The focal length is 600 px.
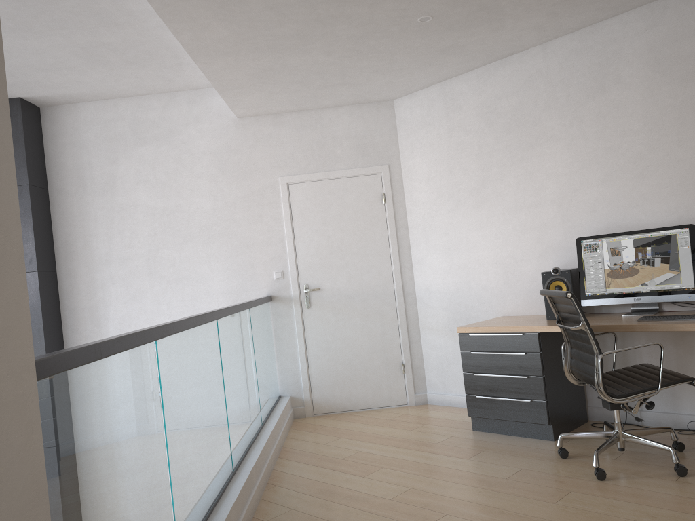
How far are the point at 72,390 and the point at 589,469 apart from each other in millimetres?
2791

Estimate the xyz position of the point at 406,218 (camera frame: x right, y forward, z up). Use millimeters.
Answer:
(519, 5317, 369)

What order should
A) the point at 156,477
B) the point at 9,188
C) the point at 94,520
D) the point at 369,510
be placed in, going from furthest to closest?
the point at 369,510
the point at 156,477
the point at 94,520
the point at 9,188

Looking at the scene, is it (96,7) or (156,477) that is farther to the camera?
(96,7)

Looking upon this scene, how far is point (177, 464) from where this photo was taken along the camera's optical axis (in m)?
2.38

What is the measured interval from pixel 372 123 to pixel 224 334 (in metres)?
2.66

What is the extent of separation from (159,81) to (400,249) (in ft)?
8.21

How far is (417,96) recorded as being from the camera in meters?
5.15

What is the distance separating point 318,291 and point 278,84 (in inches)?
70.7

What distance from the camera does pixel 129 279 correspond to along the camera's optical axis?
534 centimetres

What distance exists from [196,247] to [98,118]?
4.79 feet

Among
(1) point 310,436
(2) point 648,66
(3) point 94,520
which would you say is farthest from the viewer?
(1) point 310,436

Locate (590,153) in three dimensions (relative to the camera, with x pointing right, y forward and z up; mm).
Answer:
(1667, 4124, 732)

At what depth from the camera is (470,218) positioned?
485 cm

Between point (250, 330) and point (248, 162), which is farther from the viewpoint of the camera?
point (248, 162)

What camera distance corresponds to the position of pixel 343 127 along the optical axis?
210 inches

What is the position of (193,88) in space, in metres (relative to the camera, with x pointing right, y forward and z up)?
(-1.37, 5.34, 1.53)

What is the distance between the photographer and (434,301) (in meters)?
5.16

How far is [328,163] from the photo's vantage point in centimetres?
533

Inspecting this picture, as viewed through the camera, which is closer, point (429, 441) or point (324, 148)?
point (429, 441)

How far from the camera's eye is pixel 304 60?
4112mm

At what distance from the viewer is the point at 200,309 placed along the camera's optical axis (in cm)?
533

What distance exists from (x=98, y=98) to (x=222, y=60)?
1959mm
